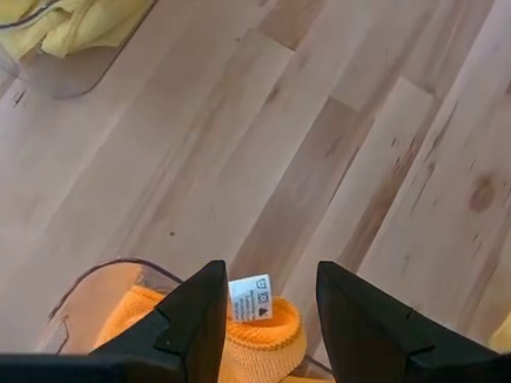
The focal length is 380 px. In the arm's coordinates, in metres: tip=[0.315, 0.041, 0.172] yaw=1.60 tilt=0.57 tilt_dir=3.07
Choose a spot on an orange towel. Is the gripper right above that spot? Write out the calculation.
Orange towel: pixel (262, 344)
Going straight down, the gripper lands at: (252, 289)
Error right in the picture ~ 0.005 m
Error up in the picture ~ -0.026 m
Picture right, in the arm's axes = (cos(yaw), sin(yaw)) = (cos(1.60), sin(1.60)) = (-0.029, 1.000)
Picture up, in the arm's axes = (-sin(yaw), cos(yaw)) = (-1.000, -0.029)
Move = error right * picture right + error up * picture up = 0.005 * (-0.029, 1.000) + (-0.026) * (-1.000, -0.029) = (0.026, 0.006) m
New position = tip + move = (0.315, 0.041) + (0.026, 0.006) = (0.341, 0.047) m
Distance to move = sqrt(0.026**2 + 0.006**2) = 0.027 m
Lined up (within 0.02 m)? 0.027 >= 0.02, so no
